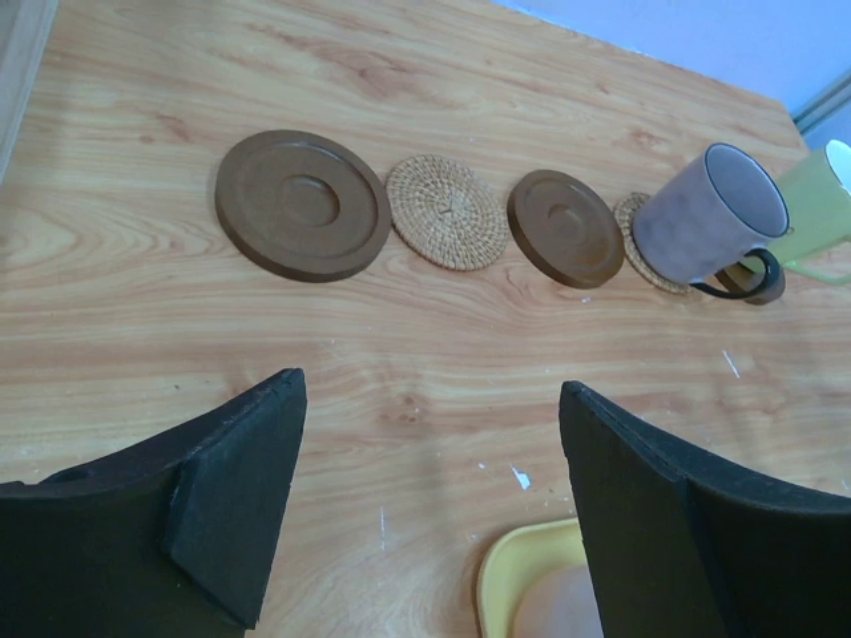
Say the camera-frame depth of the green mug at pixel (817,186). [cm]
42.6 cm.
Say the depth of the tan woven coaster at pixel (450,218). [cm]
37.6 cm.
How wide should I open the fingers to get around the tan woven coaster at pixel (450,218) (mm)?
98 mm.
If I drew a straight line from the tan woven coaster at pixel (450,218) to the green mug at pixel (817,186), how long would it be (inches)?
12.3 in.
